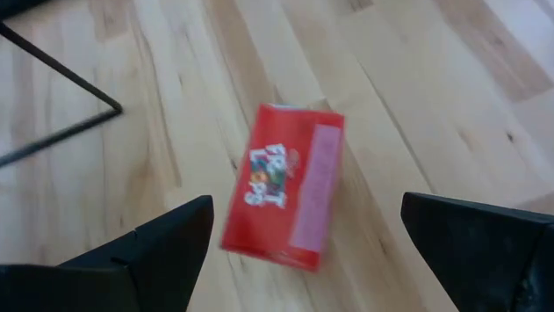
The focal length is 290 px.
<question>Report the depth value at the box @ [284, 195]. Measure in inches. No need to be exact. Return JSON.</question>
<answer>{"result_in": 5}</answer>
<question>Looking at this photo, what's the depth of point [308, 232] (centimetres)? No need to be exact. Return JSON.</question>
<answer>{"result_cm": 12}</answer>
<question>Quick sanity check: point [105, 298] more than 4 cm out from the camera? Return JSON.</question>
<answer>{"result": true}</answer>
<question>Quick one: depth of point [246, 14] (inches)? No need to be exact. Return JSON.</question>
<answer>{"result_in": 13}</answer>
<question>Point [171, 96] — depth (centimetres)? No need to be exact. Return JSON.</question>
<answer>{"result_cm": 30}</answer>
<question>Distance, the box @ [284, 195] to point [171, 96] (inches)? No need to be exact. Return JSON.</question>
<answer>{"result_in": 9}</answer>
